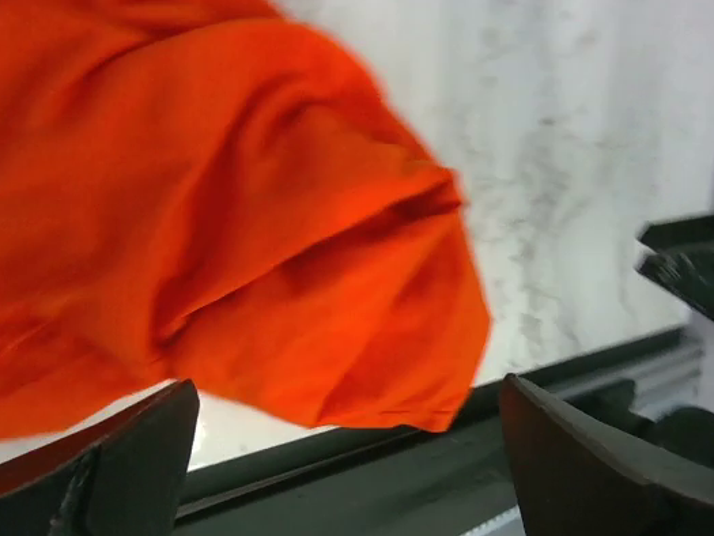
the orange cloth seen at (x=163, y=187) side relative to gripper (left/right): Left.
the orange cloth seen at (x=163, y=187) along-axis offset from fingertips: 12.5 cm.
